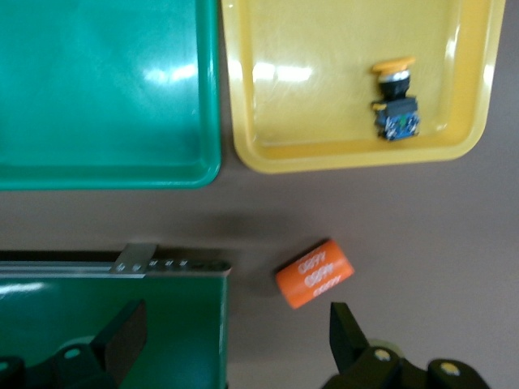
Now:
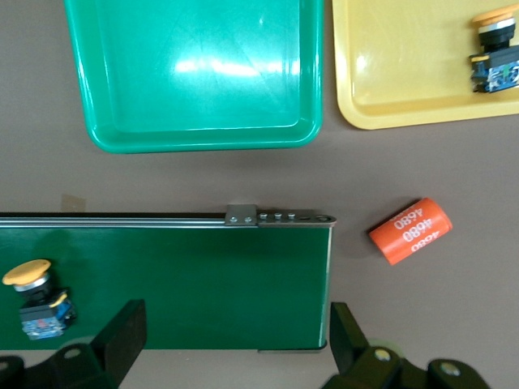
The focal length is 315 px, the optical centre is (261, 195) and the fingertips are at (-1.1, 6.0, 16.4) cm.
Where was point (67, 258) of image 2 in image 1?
out of view
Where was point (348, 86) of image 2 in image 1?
[247, 128]
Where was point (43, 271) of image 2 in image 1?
out of view
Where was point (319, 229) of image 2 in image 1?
[212, 279]
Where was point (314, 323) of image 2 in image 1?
[212, 372]
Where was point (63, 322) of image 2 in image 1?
out of view
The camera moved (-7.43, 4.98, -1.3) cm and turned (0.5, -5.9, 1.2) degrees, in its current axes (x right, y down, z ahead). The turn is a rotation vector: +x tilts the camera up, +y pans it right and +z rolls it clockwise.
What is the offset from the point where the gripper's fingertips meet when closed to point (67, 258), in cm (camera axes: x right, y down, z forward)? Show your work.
In image 1: out of view, so can't triangulate
Estimated depth ≈ 32.7 cm
Right of the camera ≈ -20.4 cm
Down from the camera ≈ 6.6 cm
Offset = (right, down, depth) - fingertips = (-20.4, 6.6, 32.7) - (-1.1, 6.0, 16.4) = (-19.3, 0.6, 16.3) cm
Is that point where the fingertips would close? no
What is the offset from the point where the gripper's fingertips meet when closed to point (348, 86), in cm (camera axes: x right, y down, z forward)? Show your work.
In image 1: (247, 128)
Lens distortion: small
Without the rotation = (247, 128) rotated by (-0.5, 5.9, -1.2) degrees = (278, 131)
Disparity in x = 278 - 348 = -70 px
Pixels from centre = 278 - 261 = 17 px
Depth = (focal length × move right - pixels from centre × move ahead) / disparity = (315 × (-7.43) - 17 × (-1.3)) / (-70) = (-2340.45 - (-22.1)) / (-70) = -2318.35 / (-70) = 33.1 cm
Right of the camera ≈ 9.2 cm
Down from the camera ≈ -11.6 cm
Offset = (right, down, depth) - fingertips = (9.2, -11.6, 33.1) - (-1.1, 6.0, 16.4) = (10.3, -17.6, 16.7) cm
Is that point where the fingertips would close? no
